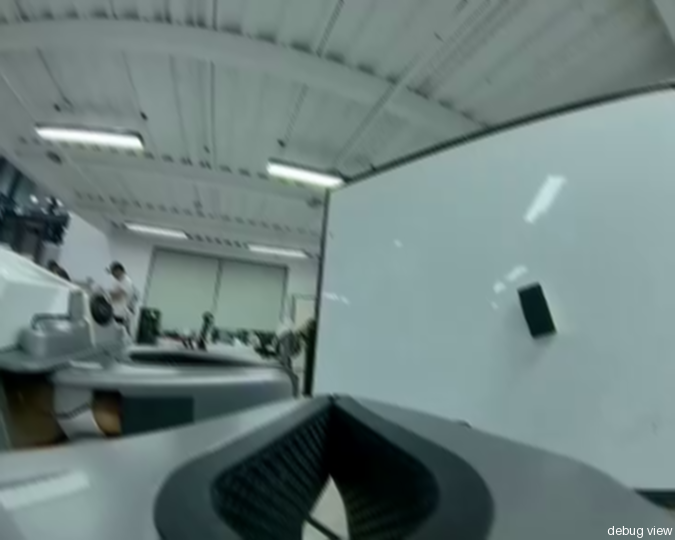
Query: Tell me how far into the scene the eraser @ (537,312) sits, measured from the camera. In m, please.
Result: The eraser @ (537,312) sits about 0.499 m away.
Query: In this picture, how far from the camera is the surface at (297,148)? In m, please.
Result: About 2.803 m from the camera.
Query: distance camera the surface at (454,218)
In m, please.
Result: Depth: 0.686 m.
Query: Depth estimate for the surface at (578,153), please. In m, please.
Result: Maybe 0.477 m.
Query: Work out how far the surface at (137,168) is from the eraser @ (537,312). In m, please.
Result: I'd say 4.166 m.
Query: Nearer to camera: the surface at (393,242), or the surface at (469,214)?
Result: The surface at (469,214) is closest.
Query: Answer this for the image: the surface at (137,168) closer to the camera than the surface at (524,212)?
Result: no
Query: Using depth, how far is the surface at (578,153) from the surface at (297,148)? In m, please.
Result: My estimate is 2.717 m.
